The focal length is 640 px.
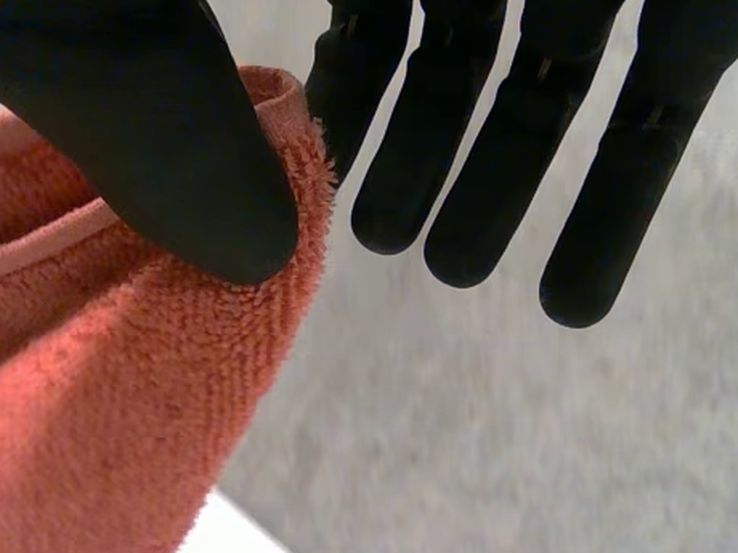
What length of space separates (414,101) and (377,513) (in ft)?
1.906

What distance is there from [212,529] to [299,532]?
0.092m

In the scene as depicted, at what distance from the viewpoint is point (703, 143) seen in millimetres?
567

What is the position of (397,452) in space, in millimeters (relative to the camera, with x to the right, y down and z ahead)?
(29, 182, 645)

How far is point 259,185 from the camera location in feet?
0.249

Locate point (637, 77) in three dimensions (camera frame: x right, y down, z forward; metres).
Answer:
(0.051, -0.038, 0.121)

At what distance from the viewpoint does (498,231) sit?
0.136 meters

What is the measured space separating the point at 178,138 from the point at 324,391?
2.087ft

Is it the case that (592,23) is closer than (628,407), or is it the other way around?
(592,23)

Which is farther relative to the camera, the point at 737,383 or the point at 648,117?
the point at 737,383

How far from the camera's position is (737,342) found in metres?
0.537

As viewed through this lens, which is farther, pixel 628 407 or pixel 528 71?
pixel 628 407

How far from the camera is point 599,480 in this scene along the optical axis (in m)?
0.567

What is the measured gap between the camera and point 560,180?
0.613m

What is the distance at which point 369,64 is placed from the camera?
136mm

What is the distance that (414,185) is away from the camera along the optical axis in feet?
0.447

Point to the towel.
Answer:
(32, 486)

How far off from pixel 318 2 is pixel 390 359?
1.369 feet
